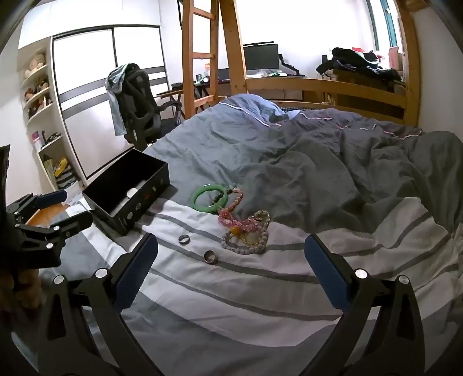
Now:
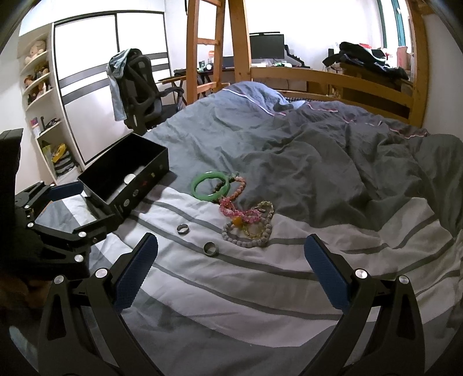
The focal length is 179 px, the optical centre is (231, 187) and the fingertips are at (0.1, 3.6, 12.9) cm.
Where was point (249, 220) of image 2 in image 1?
[246, 229]
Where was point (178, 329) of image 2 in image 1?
[180, 333]
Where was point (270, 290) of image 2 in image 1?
[268, 294]
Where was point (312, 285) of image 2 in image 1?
[308, 287]
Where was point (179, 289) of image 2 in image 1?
[182, 295]
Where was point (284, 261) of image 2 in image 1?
[280, 266]
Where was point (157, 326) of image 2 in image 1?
[160, 330]
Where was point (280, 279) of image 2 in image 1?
[277, 282]
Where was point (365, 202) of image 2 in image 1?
[360, 206]
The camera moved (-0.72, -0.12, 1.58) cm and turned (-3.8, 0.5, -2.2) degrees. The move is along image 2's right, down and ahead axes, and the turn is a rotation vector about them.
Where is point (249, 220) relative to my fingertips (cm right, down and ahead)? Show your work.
Match in image 1: (246, 229)
Lens distortion: small
Corrected for the turn = (246, 229) rotated by (3.8, -0.5, 2.2) degrees = (243, 217)
Parallax in x = 243 - 249 = -6 px, too small to triangulate
Depth by eye ≈ 27.2 cm
Right of the camera ≈ 2.7 cm
Down from the camera ≈ 5.2 cm
From the fingertips = (right, down, depth) - fingertips = (2.7, 5.2, 27.2) - (0.1, 3.6, 12.9) = (2.6, 1.6, 14.3) cm
Between the fingers? no
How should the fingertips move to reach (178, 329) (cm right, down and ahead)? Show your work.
Match in image 1: (180, 333)
Lens distortion: too large to triangulate
Depth by eye ≈ 14.9 cm
Right of the camera ≈ -6.1 cm
Down from the camera ≈ 16.2 cm
From the fingertips = (right, down, depth) - fingertips = (-6.1, 16.2, 14.9) - (0.1, 3.6, 12.9) = (-6.2, 12.6, 2.0) cm
Between the fingers? no
